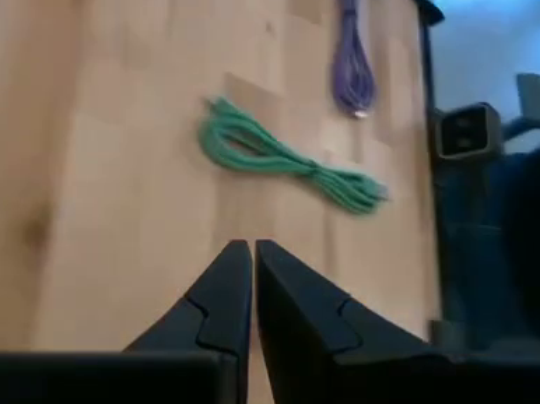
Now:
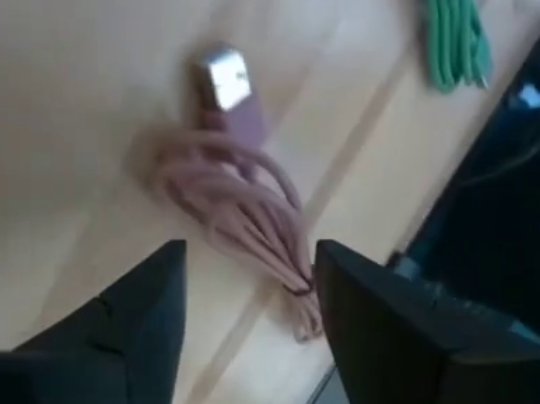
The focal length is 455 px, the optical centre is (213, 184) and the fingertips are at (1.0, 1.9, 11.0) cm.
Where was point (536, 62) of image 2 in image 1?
[435, 157]
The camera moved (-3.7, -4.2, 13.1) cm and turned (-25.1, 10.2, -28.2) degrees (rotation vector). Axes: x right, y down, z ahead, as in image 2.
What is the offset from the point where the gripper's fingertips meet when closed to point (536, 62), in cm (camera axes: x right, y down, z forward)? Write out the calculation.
Match in image 1: (435, 157)
Lens distortion: small
Without the rotation = (435, 157) rotated by (25.1, -10.2, 28.2) degrees = (391, 52)
Disparity in x = 391 - 536 = -145 px
Pixels from centre = 391 - 213 = 178 px
Depth = (focal length * move right - pixels from centre * move ahead) / disparity = (455 * (-3.7) - 178 * 13.1) / (-145) = (-1683.5 - 2331.8) / (-145) = -4015.3 / (-145) = 27.7 cm
Right of the camera ≈ 20.0 cm
Down from the camera ≈ -7.6 cm
Offset = (right, down, depth) - fingertips = (20.0, -7.6, 27.7) - (1.0, 1.9, 11.0) = (19.0, -9.5, 16.7) cm
Between the fingers? no
